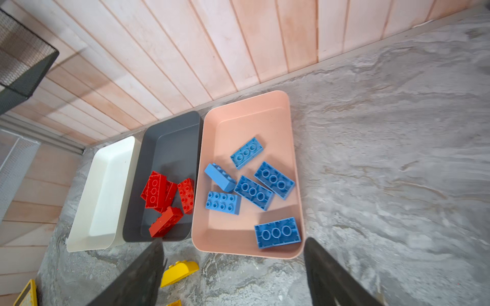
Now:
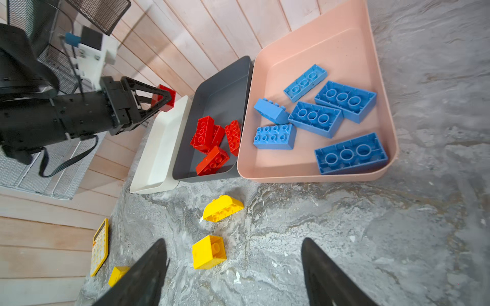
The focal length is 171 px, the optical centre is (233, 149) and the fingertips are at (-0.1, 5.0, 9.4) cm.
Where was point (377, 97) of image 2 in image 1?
[295, 186]
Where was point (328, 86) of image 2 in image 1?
[264, 166]
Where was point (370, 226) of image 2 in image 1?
[291, 287]
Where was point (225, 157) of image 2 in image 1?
[179, 216]
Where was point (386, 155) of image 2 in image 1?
[300, 238]
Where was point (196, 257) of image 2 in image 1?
out of view
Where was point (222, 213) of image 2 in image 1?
[180, 278]
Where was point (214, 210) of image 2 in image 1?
[172, 278]
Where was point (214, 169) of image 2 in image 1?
[168, 227]
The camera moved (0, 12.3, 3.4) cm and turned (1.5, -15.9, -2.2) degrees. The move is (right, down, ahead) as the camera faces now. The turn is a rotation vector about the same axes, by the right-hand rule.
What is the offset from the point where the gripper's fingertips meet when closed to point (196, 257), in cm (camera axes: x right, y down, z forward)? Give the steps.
Same point in image 1: out of view, so can't triangulate
Estimated depth ≈ 25.7 cm
Right of the camera ≈ -5.5 cm
Down from the camera ≈ 15.2 cm
From the fingertips = (right, down, depth) - fingertips = (-5.5, 15.2, 25.7) - (-0.1, 5.0, 9.4) = (-5.4, 10.2, 16.3) cm
Would the fingertips close on that exact spot? no
